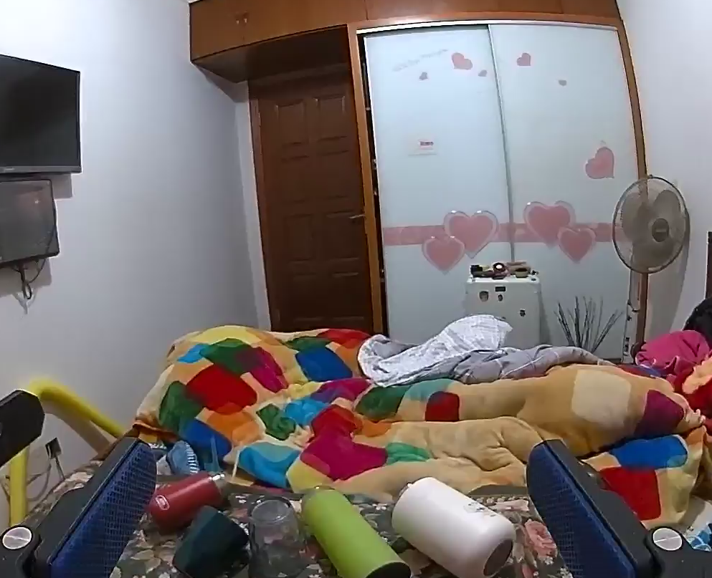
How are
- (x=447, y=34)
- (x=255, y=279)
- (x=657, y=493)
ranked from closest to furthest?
1. (x=657, y=493)
2. (x=447, y=34)
3. (x=255, y=279)

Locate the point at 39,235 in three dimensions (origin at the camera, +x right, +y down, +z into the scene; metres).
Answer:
(-1.091, -0.206, 1.251)

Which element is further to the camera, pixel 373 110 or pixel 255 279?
pixel 255 279

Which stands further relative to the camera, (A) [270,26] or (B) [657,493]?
(A) [270,26]

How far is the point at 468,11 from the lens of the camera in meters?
1.997

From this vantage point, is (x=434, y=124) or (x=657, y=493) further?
(x=434, y=124)

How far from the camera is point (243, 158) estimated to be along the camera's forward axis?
3.049 m

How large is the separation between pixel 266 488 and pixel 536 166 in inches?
79.62

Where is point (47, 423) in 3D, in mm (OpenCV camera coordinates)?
(-1131, 478, 1287)

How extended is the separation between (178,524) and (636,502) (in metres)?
0.723

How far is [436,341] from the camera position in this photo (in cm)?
129.3

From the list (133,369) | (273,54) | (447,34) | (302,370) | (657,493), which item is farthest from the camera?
(273,54)

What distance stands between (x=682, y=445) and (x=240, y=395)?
98.0cm

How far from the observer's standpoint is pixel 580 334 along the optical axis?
2170mm

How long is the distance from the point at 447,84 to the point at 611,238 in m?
1.184

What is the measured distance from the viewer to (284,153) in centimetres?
300.4

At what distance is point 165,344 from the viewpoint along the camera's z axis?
2.100m

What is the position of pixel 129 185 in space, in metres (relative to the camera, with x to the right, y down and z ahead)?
(-1.061, -0.508, 1.867)

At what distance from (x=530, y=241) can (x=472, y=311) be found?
551 millimetres

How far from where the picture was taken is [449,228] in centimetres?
229.4

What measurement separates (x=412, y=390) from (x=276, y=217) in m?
2.313

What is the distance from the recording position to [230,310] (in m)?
2.823

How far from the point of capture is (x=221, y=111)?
2769 mm
